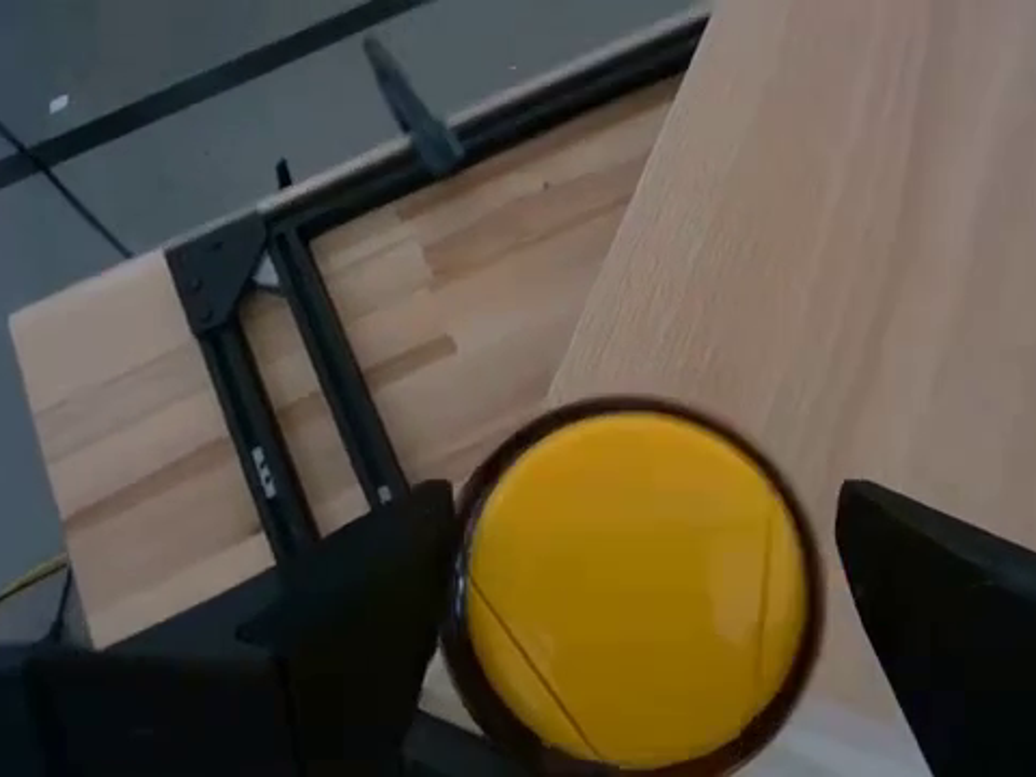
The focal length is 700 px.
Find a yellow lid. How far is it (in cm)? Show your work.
Location: (639, 583)
Edge pixels: (450, 587), (819, 587)
Apparent size = 819 - 450 = 369 px
True size: about 5.0 cm
Depth = focal length * true size / apparent size = 700 * 5.0 / 369 = 9.5 cm
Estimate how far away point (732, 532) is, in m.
0.093
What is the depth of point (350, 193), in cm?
41.1
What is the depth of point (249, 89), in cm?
143.7
